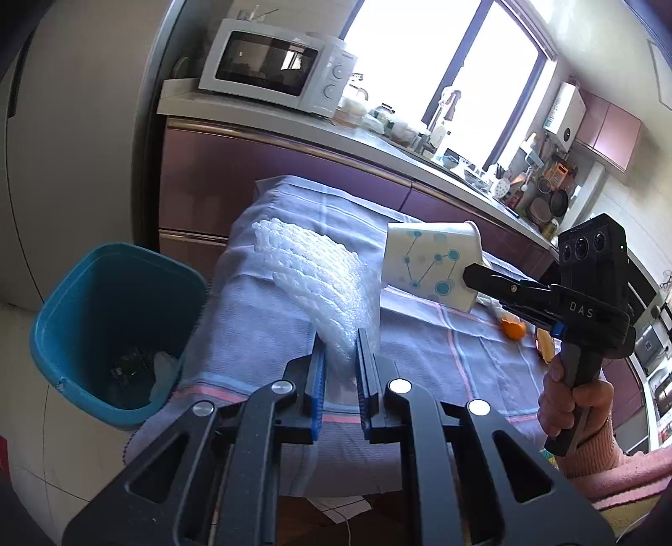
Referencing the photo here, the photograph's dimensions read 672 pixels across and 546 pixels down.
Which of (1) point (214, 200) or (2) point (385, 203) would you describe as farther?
(2) point (385, 203)

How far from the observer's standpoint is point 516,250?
123.2 centimetres

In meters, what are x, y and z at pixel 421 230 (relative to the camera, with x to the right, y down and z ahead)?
(0.066, -0.033, 0.199)

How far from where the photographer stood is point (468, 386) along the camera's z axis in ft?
0.75

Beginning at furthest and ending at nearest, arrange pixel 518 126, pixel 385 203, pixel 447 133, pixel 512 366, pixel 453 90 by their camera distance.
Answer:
pixel 518 126 > pixel 447 133 > pixel 453 90 > pixel 385 203 > pixel 512 366

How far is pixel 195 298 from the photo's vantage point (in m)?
0.28

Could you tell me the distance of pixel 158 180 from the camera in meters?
0.55

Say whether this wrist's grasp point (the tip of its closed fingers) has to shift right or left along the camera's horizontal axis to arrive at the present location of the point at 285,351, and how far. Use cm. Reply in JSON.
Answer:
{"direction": "left", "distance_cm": 4.0}

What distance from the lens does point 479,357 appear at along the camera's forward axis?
27.2 centimetres

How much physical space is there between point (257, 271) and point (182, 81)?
0.66m

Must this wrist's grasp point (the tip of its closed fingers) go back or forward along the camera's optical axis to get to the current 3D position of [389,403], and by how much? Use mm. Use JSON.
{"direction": "back", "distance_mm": 55}

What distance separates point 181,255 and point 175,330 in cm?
46.9

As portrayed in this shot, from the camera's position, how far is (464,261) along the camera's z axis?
7.14 inches

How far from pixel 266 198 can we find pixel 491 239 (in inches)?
43.45

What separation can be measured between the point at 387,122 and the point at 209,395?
133.7 centimetres

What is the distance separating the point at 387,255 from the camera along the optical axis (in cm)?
20.7

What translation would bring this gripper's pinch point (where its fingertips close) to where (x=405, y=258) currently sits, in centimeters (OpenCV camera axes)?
(5.3, -4.5, 7.0)

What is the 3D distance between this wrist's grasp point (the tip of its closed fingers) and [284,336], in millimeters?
78

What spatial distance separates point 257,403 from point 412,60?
5.164ft

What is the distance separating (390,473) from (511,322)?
323mm

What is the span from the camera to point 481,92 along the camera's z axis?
1.22 metres

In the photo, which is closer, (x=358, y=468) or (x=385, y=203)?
(x=358, y=468)

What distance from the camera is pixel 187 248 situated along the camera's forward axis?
0.68 meters

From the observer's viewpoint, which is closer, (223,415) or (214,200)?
(223,415)

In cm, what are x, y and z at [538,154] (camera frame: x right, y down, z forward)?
(155.5, -91.2, 141.1)

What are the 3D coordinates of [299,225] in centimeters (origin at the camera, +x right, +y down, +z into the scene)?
(-4.9, -5.7, 31.7)

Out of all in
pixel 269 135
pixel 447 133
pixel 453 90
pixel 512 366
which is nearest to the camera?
pixel 512 366
